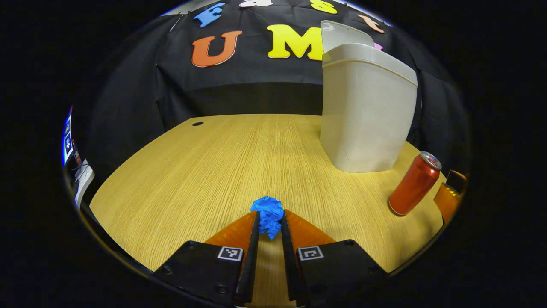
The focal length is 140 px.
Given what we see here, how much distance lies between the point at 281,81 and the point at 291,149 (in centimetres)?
44.6

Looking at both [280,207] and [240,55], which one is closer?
[280,207]

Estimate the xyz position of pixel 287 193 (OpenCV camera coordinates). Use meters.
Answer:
(0.023, 0.060, 0.196)

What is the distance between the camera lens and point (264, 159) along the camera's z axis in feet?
0.901

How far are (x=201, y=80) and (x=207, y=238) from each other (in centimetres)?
72.8

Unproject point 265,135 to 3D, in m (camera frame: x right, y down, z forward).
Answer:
(-0.019, -0.070, 0.380)

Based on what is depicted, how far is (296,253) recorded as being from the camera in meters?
0.067

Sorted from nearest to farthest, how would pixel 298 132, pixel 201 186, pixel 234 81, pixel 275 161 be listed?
1. pixel 201 186
2. pixel 275 161
3. pixel 298 132
4. pixel 234 81

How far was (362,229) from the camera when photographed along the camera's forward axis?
12.7 centimetres

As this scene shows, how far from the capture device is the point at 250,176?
22.7 cm

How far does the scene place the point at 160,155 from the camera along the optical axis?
0.943 feet

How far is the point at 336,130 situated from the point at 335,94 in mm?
82

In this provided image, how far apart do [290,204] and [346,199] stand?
0.088 meters

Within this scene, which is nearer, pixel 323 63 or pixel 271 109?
pixel 323 63

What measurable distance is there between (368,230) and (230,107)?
705 millimetres

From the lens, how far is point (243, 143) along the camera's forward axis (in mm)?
338

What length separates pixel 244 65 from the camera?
49.7 cm

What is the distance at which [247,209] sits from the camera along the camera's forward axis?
6.65 inches

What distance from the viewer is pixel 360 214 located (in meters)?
0.150

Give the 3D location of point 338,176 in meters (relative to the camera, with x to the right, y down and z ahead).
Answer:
(0.121, 0.038, 0.226)

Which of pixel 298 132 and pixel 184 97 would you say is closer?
pixel 298 132

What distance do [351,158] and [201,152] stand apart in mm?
327

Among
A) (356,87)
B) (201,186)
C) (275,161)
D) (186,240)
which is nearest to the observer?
(186,240)
